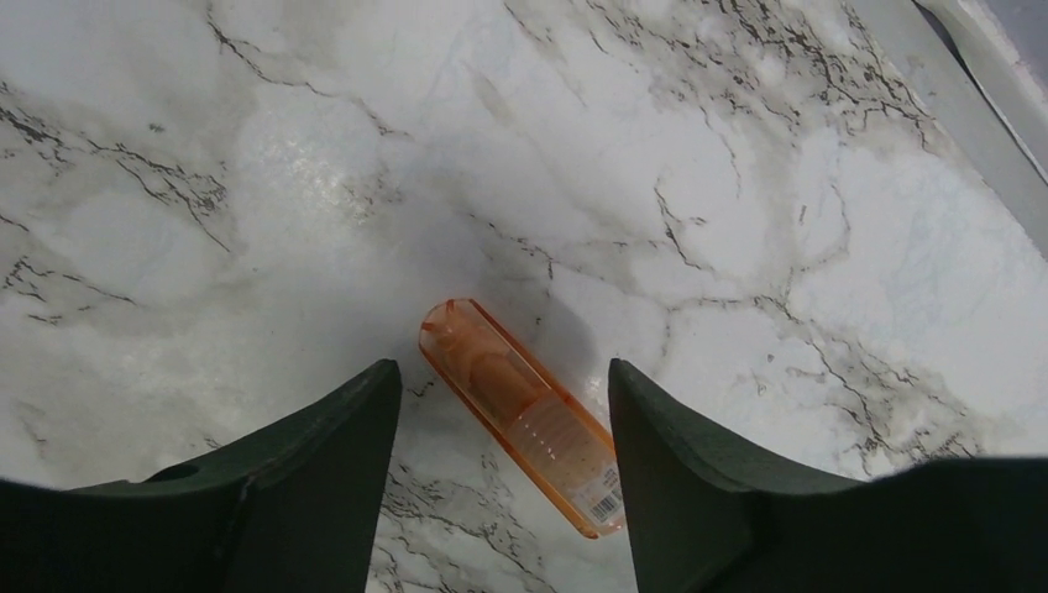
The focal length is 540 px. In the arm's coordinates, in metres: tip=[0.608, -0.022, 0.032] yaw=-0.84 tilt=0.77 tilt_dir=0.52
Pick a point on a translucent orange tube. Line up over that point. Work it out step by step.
Translucent orange tube: pixel (519, 414)
Spot straight below the gripper: (503, 370)
Error right in the image ≈ 0.004 m
Error up in the image ≈ -0.012 m
Image right, in the arm's axes = (cos(yaw), sin(yaw)) = (cos(-0.84), sin(-0.84)) = (0.667, -0.745)
Image up, in the arm's axes = (-sin(yaw), cos(yaw)) = (0.745, 0.667)
Move = error right * image right + error up * image up = 0.004 * (0.667, -0.745) + (-0.012) * (0.745, 0.667) = (-0.006, -0.011) m
Goal = tip + move = (0.608, -0.022) + (-0.006, -0.011) = (0.602, -0.033) m
Length of the move = sqrt((-0.006)^2 + (-0.011)^2) = 0.013 m
Lined up before the move (within 0.02 m)? 0.013 < 0.02, so yes
